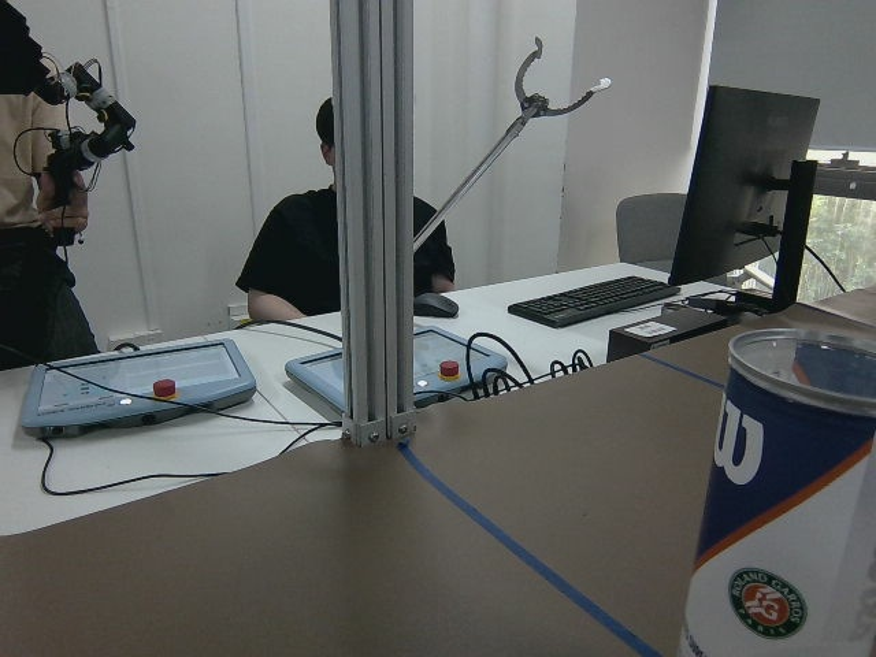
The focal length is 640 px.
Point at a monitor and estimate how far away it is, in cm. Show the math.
Position in the image: (749, 190)
Endpoints: (736, 268), (771, 94)
Apparent span = √((771 - 736)² + (268 - 94)²) = 177 px
Physical span ≈ 30.7 cm
Distance from the camera = focal length × physical span / apparent span = 640 × 30.7 / 177 = 111.0 cm
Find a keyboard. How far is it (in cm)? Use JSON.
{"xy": [597, 300], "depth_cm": 139.0}
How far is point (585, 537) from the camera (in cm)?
47.8
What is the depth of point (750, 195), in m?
1.14
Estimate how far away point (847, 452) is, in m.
0.22
